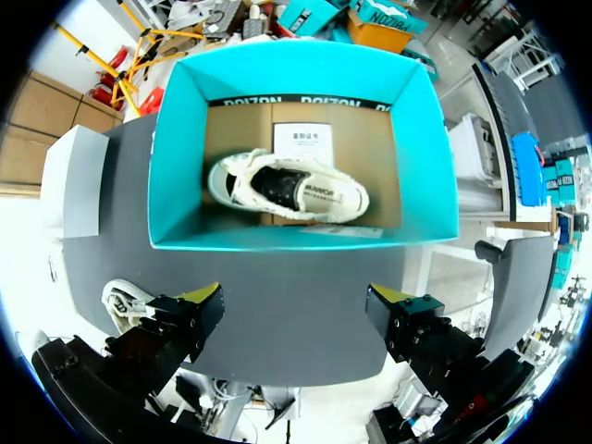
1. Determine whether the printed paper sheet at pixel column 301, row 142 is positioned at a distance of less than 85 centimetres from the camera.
yes
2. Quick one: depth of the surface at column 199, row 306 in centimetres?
Its depth is about 7.4 centimetres.
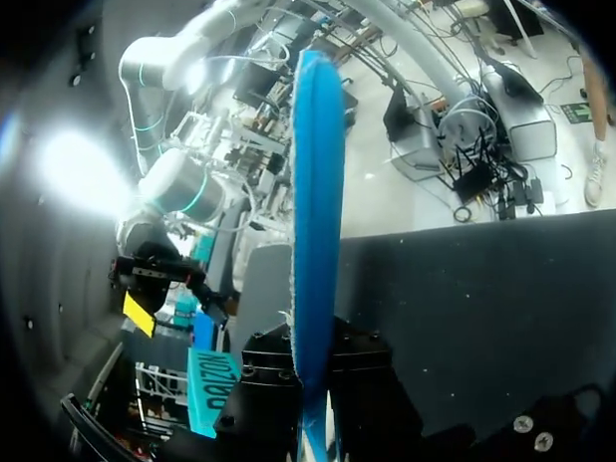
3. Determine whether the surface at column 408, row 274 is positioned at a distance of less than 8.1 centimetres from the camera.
no
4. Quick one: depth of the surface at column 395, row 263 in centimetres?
Its depth is about 21.6 centimetres.
